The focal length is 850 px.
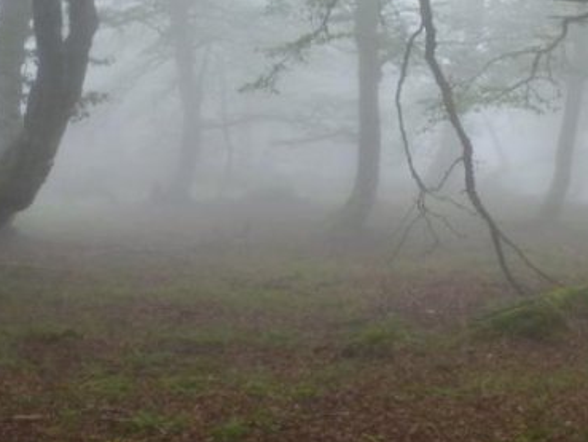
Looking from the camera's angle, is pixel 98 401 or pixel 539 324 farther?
pixel 539 324

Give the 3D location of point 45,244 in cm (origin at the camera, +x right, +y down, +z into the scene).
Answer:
(-525, 48, 1869)

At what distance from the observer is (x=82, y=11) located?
38.5ft

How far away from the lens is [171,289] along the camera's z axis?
13.3m

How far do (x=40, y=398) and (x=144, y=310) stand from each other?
417 cm

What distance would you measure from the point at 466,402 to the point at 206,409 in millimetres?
2053

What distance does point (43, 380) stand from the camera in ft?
25.3

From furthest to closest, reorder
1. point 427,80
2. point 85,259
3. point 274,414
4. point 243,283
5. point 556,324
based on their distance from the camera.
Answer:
1. point 427,80
2. point 85,259
3. point 243,283
4. point 556,324
5. point 274,414

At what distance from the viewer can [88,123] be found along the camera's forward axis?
41.1m

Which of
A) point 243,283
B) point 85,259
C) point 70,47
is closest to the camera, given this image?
point 70,47

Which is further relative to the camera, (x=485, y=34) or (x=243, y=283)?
(x=485, y=34)

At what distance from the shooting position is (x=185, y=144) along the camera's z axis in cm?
2959

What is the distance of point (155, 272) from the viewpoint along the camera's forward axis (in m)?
15.5

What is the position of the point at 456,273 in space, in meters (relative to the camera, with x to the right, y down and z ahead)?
(2.91, 0.94, 15.01)

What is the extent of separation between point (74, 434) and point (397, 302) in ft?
21.0

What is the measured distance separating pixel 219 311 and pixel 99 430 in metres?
5.05

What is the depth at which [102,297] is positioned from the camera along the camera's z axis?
12268 millimetres

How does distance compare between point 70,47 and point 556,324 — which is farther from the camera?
point 70,47

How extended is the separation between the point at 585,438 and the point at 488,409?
93 cm

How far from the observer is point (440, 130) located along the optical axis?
3930cm

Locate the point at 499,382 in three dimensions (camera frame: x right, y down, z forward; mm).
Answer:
(1786, 1394, 7306)

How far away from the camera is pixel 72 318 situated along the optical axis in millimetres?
10712

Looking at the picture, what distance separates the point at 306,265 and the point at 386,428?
10701 mm
